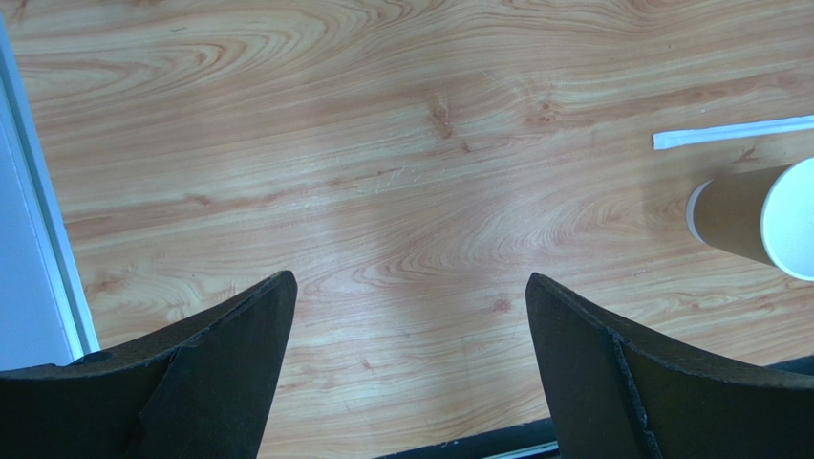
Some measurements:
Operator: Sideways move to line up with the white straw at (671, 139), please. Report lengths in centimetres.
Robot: 22.9 to the right
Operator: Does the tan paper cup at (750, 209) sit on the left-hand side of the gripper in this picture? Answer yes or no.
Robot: no
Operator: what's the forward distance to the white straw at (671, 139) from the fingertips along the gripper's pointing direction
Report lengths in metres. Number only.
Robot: 0.219
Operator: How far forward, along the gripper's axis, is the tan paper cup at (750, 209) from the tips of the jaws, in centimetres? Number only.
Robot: 12.3
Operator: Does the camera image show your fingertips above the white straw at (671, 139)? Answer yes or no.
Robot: no
